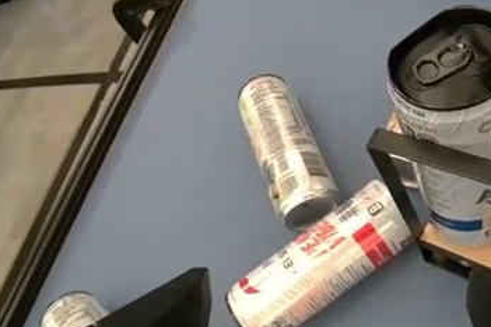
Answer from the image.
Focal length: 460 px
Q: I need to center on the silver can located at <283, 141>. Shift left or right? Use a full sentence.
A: Measured against the claw, the silver can located at <283, 141> lies left.
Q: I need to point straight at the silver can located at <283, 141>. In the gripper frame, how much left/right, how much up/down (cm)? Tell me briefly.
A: Move 2.4 centimeters to the left and 2.7 centimeters down.
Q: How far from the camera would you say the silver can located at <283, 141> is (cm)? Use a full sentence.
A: The silver can located at <283, 141> is at a depth of 40.2 centimeters.
